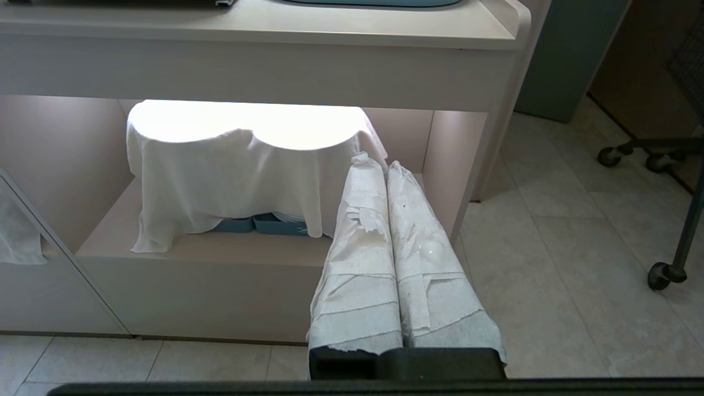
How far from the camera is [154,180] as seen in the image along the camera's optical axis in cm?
77.4

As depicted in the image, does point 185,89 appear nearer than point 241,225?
Yes

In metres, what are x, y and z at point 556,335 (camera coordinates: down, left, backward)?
(0.440, -0.651, -1.136)

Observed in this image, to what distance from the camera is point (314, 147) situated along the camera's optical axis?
0.712 m

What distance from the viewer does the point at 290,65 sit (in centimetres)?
49.8

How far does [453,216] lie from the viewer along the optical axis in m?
0.711

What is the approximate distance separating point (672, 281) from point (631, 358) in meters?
0.327

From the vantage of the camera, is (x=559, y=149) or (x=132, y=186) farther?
(x=559, y=149)

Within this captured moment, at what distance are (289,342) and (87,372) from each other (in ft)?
1.917

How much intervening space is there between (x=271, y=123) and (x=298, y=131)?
2.61 inches

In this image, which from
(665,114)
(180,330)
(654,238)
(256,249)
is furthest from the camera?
(665,114)

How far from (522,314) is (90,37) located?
4.267 feet

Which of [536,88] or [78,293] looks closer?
[78,293]

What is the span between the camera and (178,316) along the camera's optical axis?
0.985 meters

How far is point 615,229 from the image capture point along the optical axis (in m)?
1.462

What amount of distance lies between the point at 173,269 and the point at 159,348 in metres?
0.408

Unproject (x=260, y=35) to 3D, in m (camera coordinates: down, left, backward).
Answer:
(-0.215, 0.123, -0.468)

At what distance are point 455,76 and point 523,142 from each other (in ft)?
5.112

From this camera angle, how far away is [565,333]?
114.3cm

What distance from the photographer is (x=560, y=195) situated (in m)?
1.598

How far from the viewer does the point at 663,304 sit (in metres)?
1.235

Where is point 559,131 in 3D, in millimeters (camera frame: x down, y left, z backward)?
(-368, -1133, -1954)

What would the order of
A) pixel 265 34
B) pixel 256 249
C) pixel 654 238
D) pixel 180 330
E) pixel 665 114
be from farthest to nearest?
pixel 665 114 → pixel 654 238 → pixel 180 330 → pixel 256 249 → pixel 265 34
